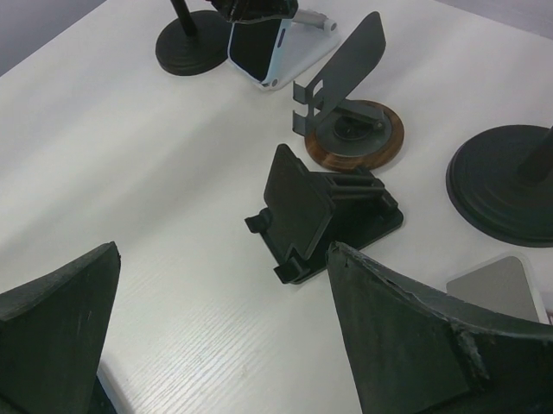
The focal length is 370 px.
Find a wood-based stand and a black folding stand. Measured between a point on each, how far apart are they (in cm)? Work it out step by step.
Wood-based stand: pixel (350, 129), depth ≈ 36.1 cm
Black folding stand: pixel (323, 216), depth ≈ 24.4 cm
Difference across the image ≈ 9.9 cm
Depth difference = 36.1 − 24.4 = 11.7 cm
Total distance = √(difference across the image² + depth difference²) = √(9.9² + 11.7²) = 15.3 cm
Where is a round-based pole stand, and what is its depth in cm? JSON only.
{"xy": [518, 185], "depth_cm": 30.0}
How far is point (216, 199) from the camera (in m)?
0.380
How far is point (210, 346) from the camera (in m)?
0.312
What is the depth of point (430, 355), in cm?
7.5
